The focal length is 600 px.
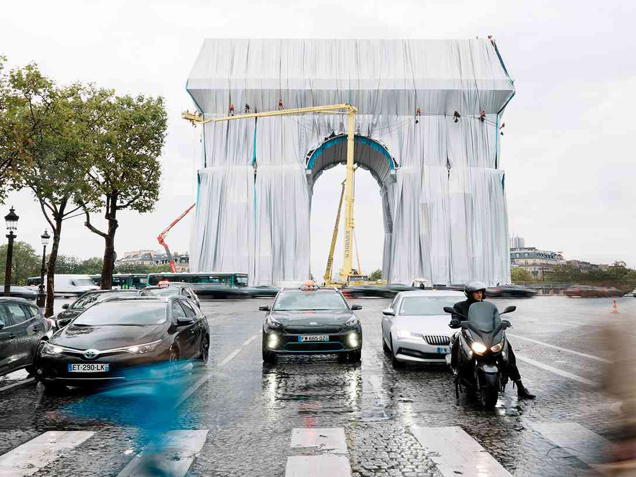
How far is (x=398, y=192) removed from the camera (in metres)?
50.0

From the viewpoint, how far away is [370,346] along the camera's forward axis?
45.4 ft

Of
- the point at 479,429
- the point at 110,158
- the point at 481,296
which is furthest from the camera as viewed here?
the point at 110,158

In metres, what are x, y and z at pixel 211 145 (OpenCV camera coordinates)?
(-8.90, -7.88, 50.89)

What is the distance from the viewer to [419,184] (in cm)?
4996

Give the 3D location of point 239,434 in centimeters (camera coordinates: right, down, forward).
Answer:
(-77, 195, 603)

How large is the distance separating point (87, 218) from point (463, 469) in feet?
106

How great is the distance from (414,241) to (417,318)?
39.5 m

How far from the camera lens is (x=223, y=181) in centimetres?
4987

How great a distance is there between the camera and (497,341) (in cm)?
704

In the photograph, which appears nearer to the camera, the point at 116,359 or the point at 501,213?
the point at 116,359

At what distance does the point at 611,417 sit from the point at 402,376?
6680 millimetres

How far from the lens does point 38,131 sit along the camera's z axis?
20.8 meters

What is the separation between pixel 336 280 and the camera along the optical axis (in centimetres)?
5957

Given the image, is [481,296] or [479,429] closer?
[479,429]

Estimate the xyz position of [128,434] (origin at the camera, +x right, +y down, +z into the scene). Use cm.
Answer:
(-188, 195, 610)

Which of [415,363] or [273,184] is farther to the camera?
[273,184]

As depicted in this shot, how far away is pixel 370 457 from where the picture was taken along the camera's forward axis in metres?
5.11

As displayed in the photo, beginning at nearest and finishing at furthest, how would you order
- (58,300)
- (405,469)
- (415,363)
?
1. (405,469)
2. (415,363)
3. (58,300)

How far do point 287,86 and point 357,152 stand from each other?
11.8m

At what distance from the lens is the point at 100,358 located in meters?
8.25

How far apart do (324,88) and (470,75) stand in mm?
12667

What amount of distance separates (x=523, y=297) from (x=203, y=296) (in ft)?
82.4
